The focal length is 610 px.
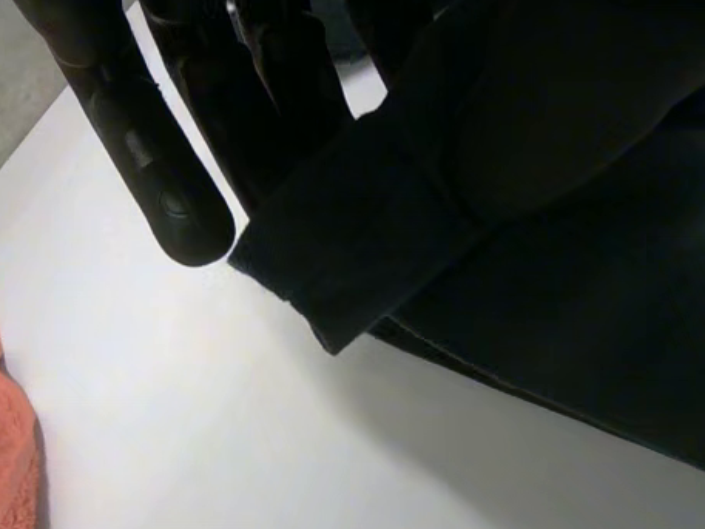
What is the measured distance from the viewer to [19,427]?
1.039 ft

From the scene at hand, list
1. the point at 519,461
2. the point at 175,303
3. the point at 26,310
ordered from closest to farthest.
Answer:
the point at 519,461 < the point at 175,303 < the point at 26,310

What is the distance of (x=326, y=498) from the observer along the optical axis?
0.199 meters

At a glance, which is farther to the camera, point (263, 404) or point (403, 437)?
point (263, 404)

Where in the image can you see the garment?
(597, 225)

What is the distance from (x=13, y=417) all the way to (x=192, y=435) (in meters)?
0.140

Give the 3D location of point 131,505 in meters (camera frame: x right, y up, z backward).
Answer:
(-0.090, -0.098, -0.249)

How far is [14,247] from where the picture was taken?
1.574 feet

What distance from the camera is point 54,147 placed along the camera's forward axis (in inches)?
22.03

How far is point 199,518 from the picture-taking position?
224 mm

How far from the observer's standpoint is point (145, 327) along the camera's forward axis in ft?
1.009

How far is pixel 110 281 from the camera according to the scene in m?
0.352

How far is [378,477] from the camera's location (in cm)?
19.2

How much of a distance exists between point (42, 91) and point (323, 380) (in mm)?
581

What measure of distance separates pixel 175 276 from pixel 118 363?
0.051m

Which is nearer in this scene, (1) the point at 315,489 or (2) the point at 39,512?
(1) the point at 315,489

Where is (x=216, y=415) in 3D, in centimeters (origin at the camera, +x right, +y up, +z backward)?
(-5.5, -6.1, -24.7)

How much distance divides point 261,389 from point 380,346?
0.055 m
